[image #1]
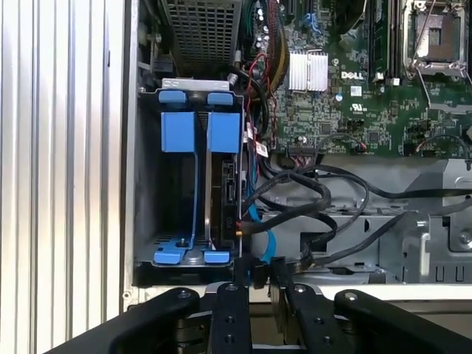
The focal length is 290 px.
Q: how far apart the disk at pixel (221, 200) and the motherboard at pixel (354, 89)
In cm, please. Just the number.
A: 23.7
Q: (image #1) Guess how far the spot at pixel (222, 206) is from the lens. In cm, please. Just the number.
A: 19.7
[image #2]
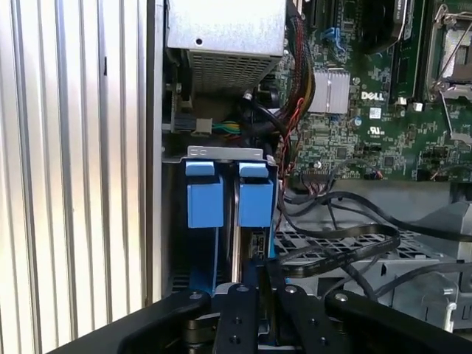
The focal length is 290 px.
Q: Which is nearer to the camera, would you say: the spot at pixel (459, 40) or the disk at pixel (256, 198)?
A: disk at pixel (256, 198)
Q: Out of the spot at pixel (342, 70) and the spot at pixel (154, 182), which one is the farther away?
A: spot at pixel (342, 70)
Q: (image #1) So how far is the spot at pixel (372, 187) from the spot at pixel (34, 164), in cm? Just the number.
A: 38.9
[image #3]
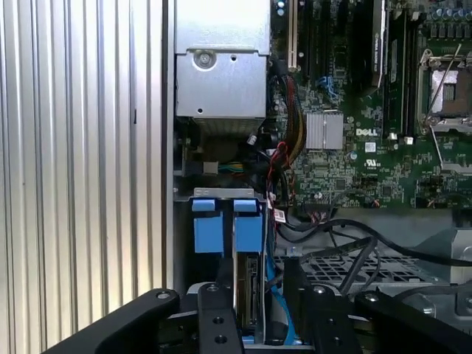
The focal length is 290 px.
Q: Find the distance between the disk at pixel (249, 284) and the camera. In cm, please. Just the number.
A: 22.4
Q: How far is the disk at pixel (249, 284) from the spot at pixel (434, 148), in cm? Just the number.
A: 28.7
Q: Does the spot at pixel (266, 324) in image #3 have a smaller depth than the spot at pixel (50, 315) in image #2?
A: yes
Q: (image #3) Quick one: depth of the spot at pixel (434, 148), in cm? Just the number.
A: 34.9
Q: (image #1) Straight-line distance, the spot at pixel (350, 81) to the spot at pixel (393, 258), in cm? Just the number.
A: 20.6
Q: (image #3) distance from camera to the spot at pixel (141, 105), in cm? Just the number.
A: 36.1
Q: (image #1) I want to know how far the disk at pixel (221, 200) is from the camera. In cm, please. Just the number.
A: 19.8
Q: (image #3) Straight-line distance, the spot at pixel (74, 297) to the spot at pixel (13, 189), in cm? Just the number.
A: 15.4
